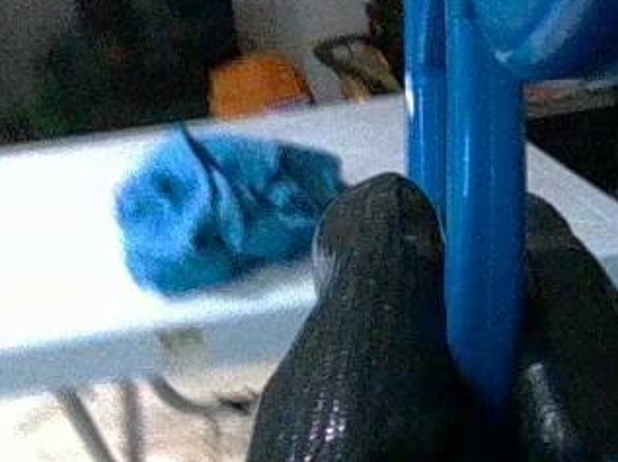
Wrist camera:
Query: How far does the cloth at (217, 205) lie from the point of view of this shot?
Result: 63.6 cm
